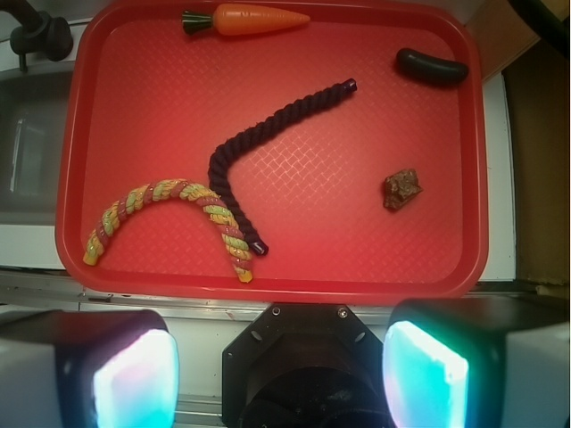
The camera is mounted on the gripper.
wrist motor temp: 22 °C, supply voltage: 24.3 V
Operator: Camera distance of the spot at column 432, row 168? Answer in centimeters. Return JSON.
Robot: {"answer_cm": 28.3}
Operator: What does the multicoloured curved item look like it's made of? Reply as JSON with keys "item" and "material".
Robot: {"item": "multicoloured curved item", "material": "twisted rope or cord fibres"}
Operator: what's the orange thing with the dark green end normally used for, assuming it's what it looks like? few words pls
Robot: eating or cooking, or pretend food if it's a toy
Operator: Could you work out the distance between the rock seen at column 402, row 189 and the red tray seen at column 71, row 160? Answer in centimeters. Return JSON.
Robot: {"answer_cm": 30.9}
Operator: how far away is the red tray seen at column 71, row 160 from the camera in this shot
Answer in centimeters. Return JSON.
Robot: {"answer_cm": 26.8}
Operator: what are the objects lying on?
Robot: They're lying on a red tray with a raised rim and a textured base.
Operator: Can you tell how far the rock seen at column 402, row 189 is from the camera? Answer in centimeters. Return JSON.
Robot: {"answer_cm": 26.3}
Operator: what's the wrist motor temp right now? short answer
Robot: 22 °C
